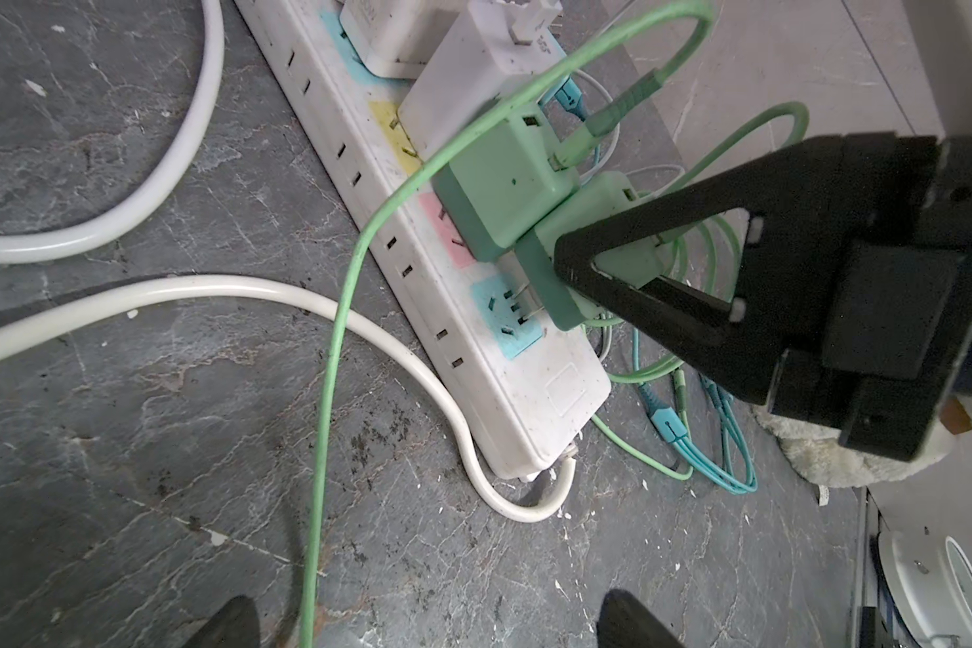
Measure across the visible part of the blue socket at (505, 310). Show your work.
True span ≈ 3.4 cm
Opposite edges: (486, 277), (526, 348)
Span in the image = √((526 - 486)² + (348 - 277)²) = 81 px
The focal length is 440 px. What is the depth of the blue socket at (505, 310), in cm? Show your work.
Depth = focal length · true span / span in the image = 440 · 3.4 / 81 = 18.5 cm
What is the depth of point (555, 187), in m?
0.160
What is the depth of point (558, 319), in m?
0.177
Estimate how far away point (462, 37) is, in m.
0.162
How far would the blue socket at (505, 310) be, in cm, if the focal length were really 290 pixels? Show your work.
Depth = focal length · true span / span in the image = 290 · 3.4 / 81 = 12.2 cm
